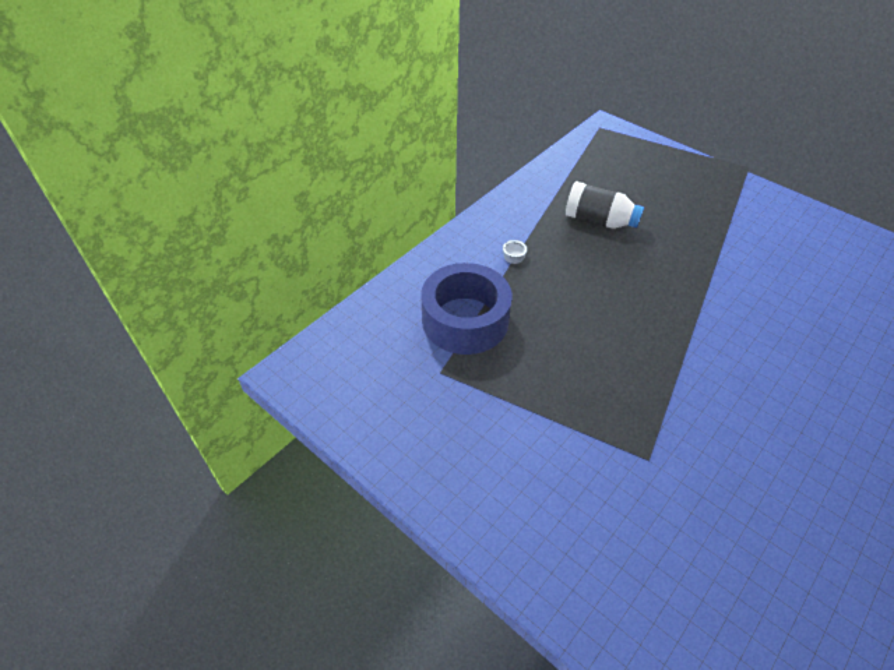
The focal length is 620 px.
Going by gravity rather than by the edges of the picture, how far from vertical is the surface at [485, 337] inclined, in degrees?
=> 0
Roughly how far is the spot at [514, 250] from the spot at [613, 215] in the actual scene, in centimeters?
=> 14.7
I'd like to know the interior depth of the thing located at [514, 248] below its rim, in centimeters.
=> 1.2
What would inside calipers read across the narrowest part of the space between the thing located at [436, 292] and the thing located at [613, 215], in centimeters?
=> 18.8
